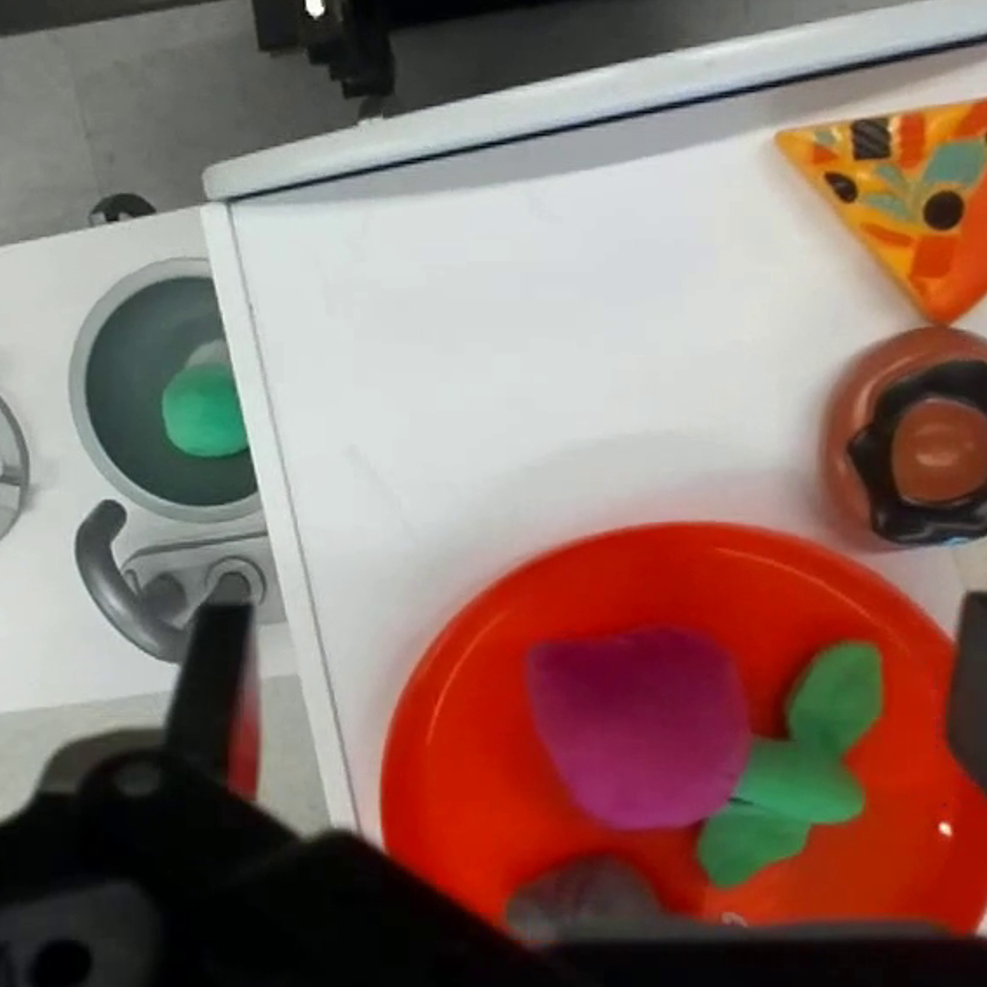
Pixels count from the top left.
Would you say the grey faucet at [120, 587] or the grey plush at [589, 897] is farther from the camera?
It would be the grey faucet.
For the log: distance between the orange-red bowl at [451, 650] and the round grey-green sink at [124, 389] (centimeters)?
I'd say 45.7 cm.
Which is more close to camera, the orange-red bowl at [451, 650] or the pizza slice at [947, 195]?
That would be the pizza slice.
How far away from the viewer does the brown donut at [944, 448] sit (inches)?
The brown donut at [944, 448] sits about 13.5 in away.
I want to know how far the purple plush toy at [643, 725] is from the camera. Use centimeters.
Looks like 35.5 cm.
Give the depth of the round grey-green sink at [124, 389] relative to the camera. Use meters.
It's 0.791 m away.
